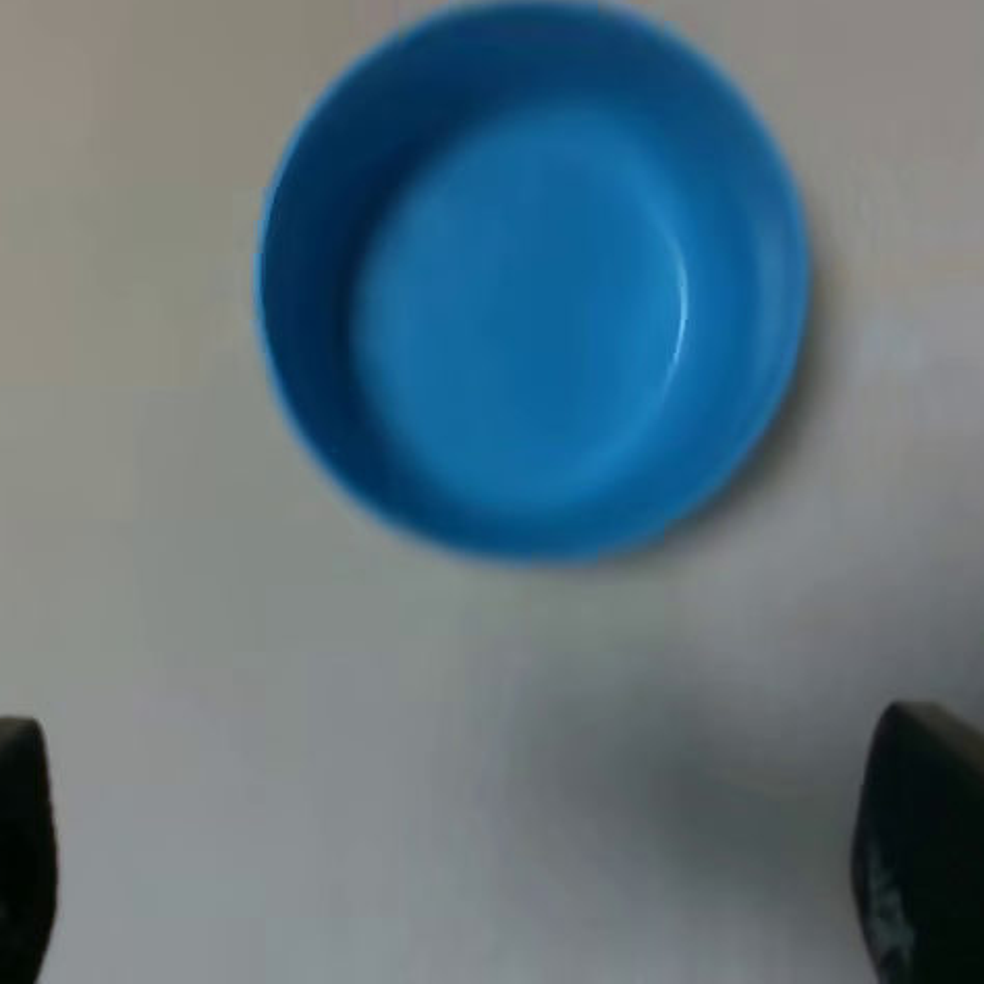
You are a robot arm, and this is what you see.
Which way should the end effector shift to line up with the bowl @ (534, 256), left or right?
Right.

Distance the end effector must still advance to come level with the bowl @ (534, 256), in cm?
About 19.5cm.

